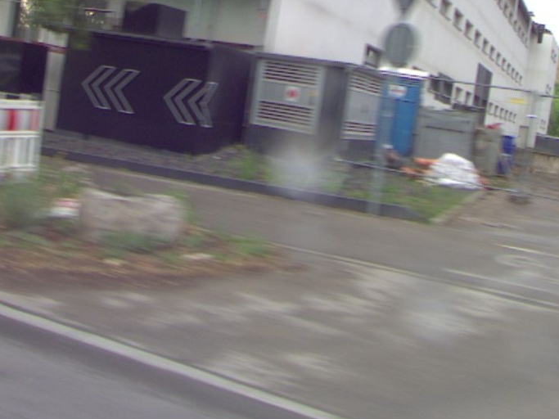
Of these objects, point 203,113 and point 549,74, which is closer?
point 203,113

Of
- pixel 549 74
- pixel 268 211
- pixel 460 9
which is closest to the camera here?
pixel 268 211

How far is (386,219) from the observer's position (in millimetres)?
11298

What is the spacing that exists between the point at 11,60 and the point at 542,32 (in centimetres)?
6658

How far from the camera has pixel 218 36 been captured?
59.4 feet

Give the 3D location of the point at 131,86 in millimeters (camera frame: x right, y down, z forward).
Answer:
(-3028, -2414, 16196)

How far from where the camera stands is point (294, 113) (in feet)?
54.7

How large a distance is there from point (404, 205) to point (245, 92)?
19.6ft

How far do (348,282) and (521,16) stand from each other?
63905 mm

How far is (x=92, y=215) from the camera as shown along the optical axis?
7.54 meters

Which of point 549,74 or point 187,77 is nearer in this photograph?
point 187,77

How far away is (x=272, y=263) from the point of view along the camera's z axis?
25.4 ft

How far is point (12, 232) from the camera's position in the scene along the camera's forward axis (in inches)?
295

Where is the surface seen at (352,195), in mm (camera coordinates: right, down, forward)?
(1101, -234, 12915)

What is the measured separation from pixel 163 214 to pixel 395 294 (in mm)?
2282

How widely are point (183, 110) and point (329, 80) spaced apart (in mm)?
3007

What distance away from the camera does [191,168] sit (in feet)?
46.1

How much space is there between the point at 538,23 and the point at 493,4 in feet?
98.2

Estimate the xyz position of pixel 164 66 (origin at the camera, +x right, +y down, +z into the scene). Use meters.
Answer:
(-2.32, -2.75, 15.93)

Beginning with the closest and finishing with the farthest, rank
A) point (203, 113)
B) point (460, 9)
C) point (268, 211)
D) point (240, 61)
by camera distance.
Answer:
point (268, 211)
point (203, 113)
point (240, 61)
point (460, 9)

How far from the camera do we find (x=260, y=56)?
16.7 metres

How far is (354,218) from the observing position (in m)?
11.2
